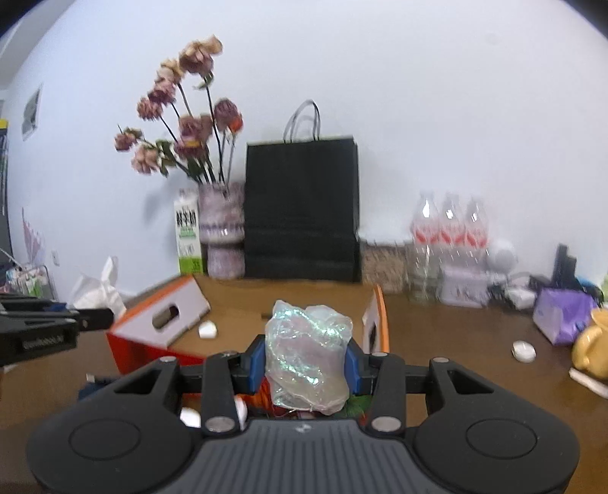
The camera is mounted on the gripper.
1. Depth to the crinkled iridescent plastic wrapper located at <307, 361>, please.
5.0 inches.
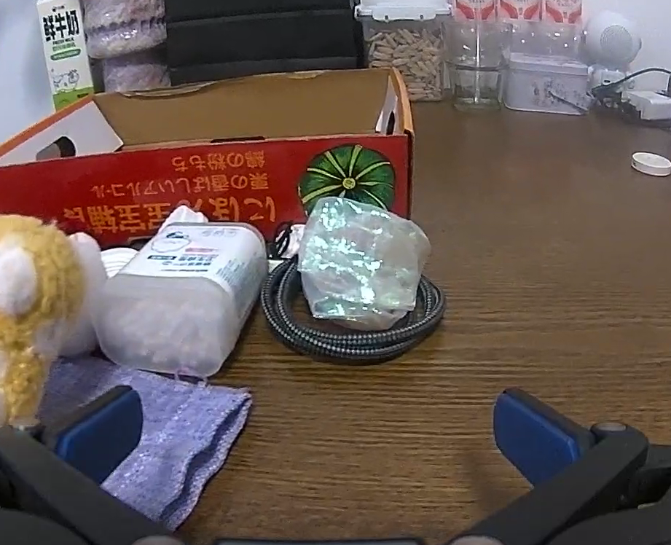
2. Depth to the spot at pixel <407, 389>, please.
9.2 inches.
